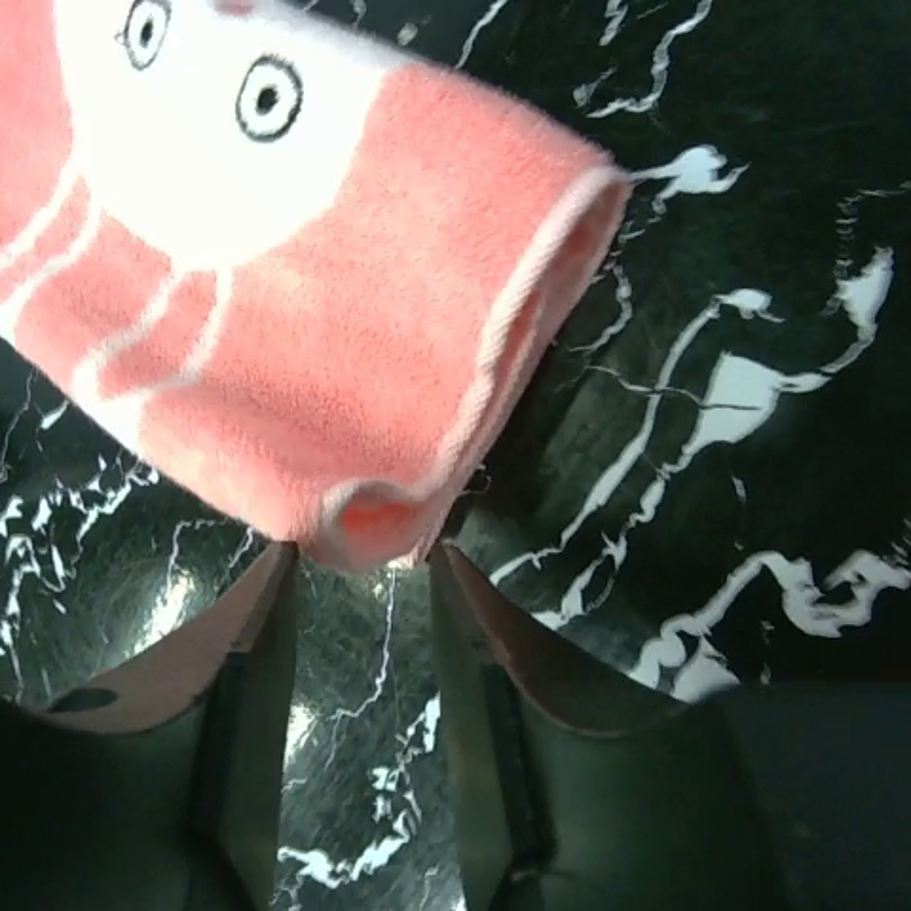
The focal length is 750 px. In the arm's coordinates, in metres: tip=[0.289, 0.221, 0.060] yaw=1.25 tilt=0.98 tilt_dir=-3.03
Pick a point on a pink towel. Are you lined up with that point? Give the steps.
Pink towel: pixel (281, 245)
Where the gripper would land, going straight down: (411, 548)
Gap right in the image ~ -0.038 m
Gap up in the image ~ 0.073 m
Image right, in the arm's axes = (cos(yaw), sin(yaw)) = (cos(1.25), sin(1.25)) = (0.315, 0.949)
Image up, in the arm's axes = (-sin(yaw), cos(yaw)) = (-0.949, 0.315)
Move = gap right * image right + gap up * image up = -0.038 * (0.315, 0.949) + 0.073 * (-0.949, 0.315) = (-0.081, -0.013) m
New position = tip + move = (0.289, 0.221) + (-0.081, -0.013) = (0.208, 0.208) m
Distance to move = sqrt((-0.081)**2 + (-0.013)**2) = 0.082 m
Lined up (within 0.02 m)? 0.082 >= 0.02, so no
